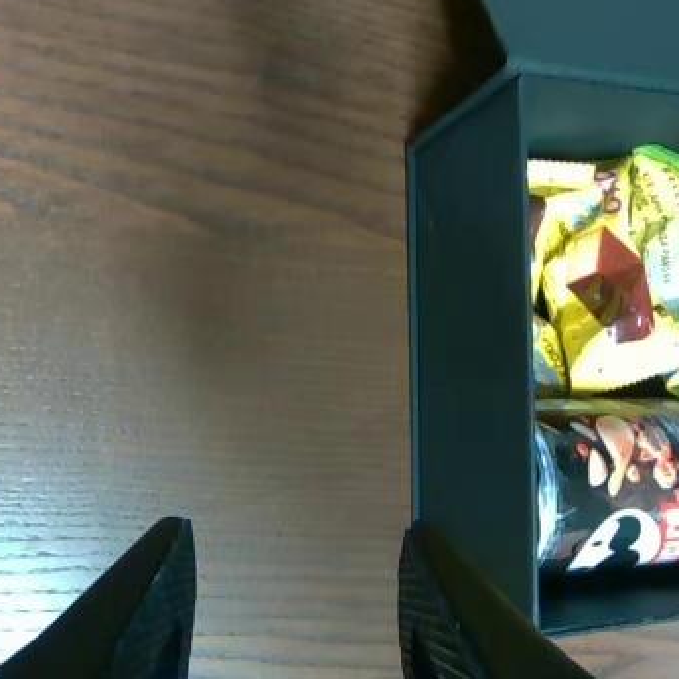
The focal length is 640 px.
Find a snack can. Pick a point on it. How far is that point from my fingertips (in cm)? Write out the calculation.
Where the fingertips would meet: at (288, 551), depth ≈ 9.5 cm
Snack can: at (658, 494), depth ≈ 21.9 cm
Ahead = object depth - fingertip depth = 21.9 - 9.5 = 12.4 cm
Right of the fingertips ≈ 12.6 cm
Down from the fingertips ≈ 2.5 cm
Distance = sqrt(ahead^2 + right^2 + down^2) = sqrt(12.4^2 + 12.6^2 + 2.5^2) = 17.9 cm
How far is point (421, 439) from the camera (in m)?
0.271
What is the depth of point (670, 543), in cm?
22.5
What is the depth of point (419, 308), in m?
0.273
